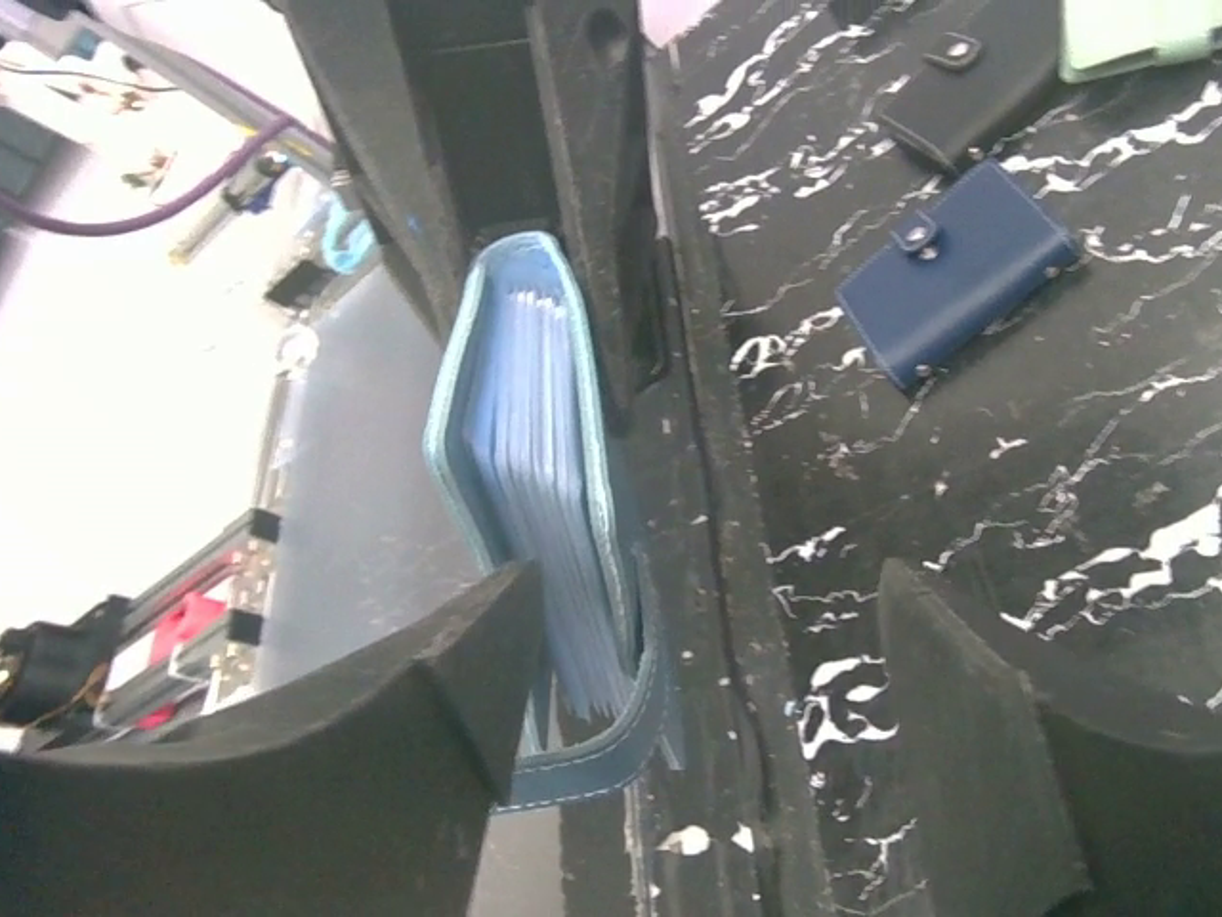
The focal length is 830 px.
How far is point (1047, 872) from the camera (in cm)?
7.5
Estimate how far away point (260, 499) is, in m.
0.873
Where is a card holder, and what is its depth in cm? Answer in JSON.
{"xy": [974, 253], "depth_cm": 39.6}
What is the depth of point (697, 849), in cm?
39.0
